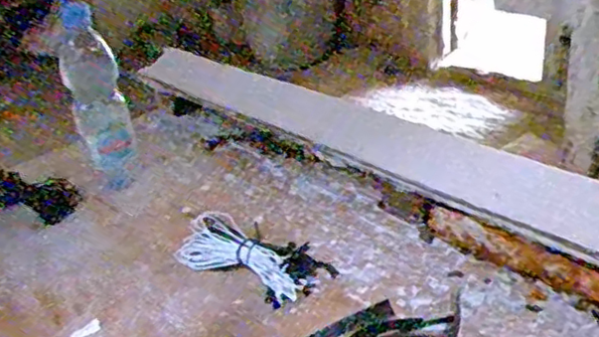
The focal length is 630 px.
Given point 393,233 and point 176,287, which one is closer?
point 176,287

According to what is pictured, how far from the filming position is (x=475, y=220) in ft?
2.07

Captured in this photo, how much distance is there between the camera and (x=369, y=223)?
718mm

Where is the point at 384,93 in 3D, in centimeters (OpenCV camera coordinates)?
(38.9, -34.0, 287.7)

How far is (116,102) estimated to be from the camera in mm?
785

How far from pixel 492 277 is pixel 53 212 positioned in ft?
1.68

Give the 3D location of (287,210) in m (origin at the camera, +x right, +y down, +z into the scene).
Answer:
(-0.014, 0.050, 0.758)

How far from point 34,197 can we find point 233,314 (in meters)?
0.32

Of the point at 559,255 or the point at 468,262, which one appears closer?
the point at 559,255

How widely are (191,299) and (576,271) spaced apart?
14.17 inches

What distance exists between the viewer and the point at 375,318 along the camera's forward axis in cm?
57.0

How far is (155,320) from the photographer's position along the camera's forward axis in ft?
1.99

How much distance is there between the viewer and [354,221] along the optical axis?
0.72 m

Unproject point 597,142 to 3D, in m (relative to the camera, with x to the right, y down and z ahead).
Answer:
(0.713, -0.062, 1.519)

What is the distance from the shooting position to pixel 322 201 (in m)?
0.76

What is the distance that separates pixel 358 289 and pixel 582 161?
1.14 metres

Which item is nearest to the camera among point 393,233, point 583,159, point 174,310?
point 174,310

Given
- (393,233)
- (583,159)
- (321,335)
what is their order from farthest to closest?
1. (583,159)
2. (393,233)
3. (321,335)

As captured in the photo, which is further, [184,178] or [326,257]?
[184,178]

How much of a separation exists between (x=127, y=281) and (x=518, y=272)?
0.39 m

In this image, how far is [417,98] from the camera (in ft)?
9.51

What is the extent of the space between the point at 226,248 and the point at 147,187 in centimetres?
23.1

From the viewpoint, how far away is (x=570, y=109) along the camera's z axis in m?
1.57
